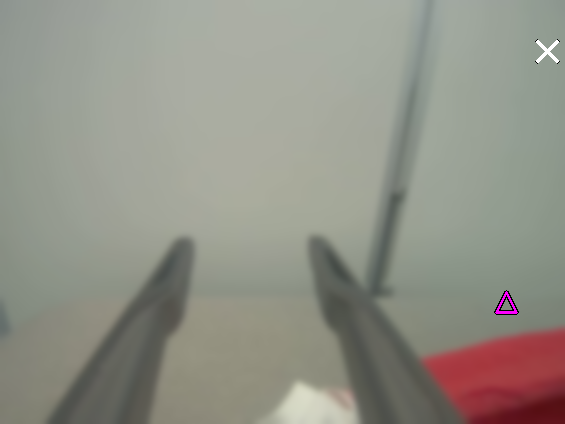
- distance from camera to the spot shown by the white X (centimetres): 69.7
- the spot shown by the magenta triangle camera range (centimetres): 52.5
